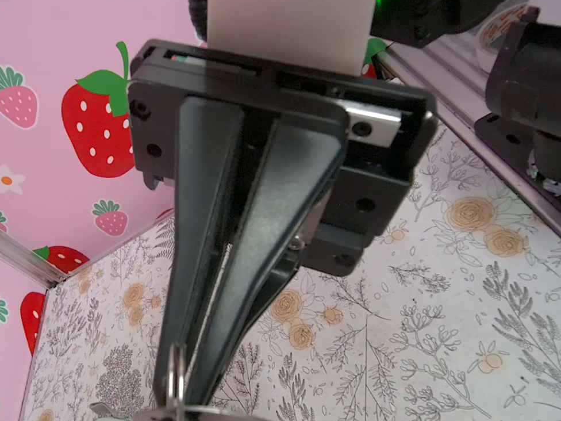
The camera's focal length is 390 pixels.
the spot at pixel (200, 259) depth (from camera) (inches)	4.0
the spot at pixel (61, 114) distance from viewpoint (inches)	21.5
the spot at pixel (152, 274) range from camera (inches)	23.3
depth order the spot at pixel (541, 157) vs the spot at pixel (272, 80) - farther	spot at pixel (541, 157)
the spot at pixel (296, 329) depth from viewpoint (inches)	17.3
